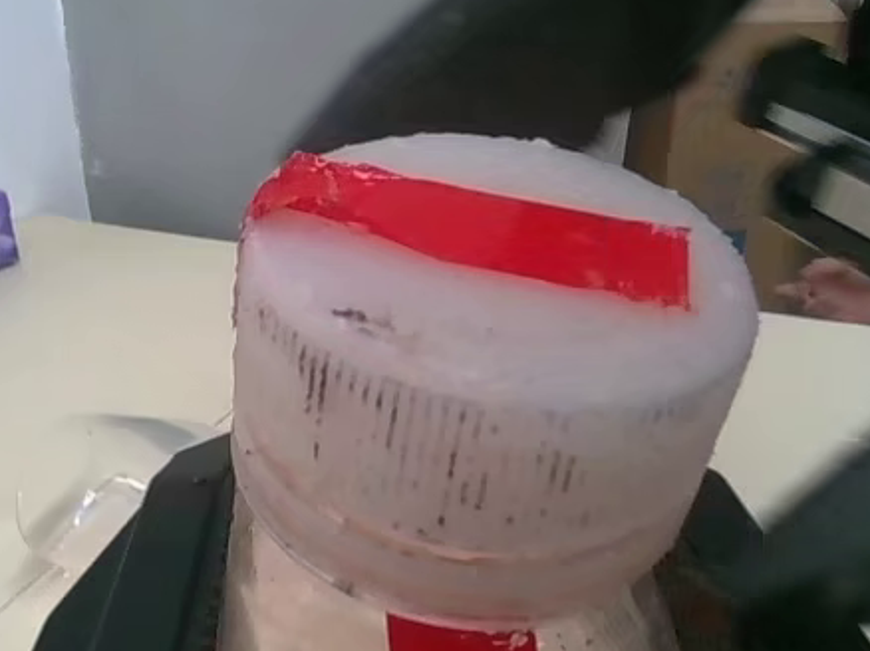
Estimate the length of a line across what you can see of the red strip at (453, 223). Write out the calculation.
Actual span ~ 3.5 cm
Opposite edges: (262, 185), (688, 270)
Span in pixels = sqrt((688 - 262)**2 + (270 - 185)**2) = 434 px
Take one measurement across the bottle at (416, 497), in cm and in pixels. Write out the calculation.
Actual span ~ 3.7 cm
Opposite edges: (237, 486), (687, 514)
Span in pixels = sqrt((687 - 237)**2 + (514 - 486)**2) = 451 px
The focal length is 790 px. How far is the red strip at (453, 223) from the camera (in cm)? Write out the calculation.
Distance from the camera = focal length * actual span / span in pixels = 790 * 3.5 / 434 = 6.4 cm
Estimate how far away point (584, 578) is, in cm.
6.1
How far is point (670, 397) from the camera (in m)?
0.052
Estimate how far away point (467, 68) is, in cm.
8.4
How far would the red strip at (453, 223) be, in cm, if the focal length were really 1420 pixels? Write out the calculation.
Distance from the camera = focal length * actual span / span in pixels = 1420 * 3.5 / 434 = 11.5 cm
